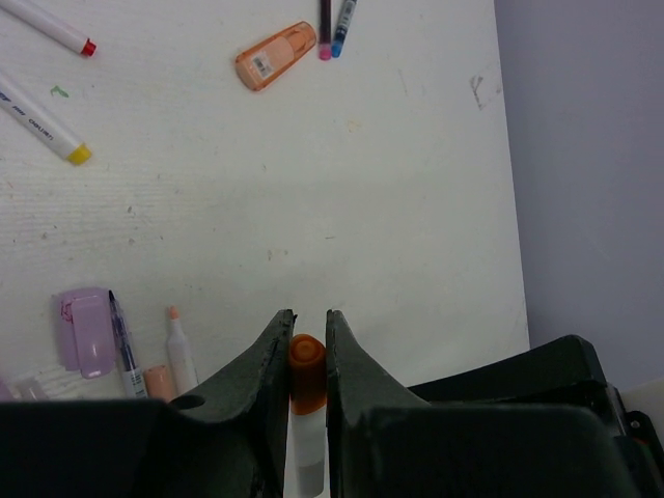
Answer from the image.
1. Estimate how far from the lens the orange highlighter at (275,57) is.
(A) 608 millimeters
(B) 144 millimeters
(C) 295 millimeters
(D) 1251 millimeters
C
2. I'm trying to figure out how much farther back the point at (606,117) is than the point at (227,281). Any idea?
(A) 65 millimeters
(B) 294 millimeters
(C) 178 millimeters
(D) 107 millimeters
B
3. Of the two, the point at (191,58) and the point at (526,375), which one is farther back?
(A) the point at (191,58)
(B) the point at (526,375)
A
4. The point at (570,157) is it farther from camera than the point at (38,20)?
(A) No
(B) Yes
B
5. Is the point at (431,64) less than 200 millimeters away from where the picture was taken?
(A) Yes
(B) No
B
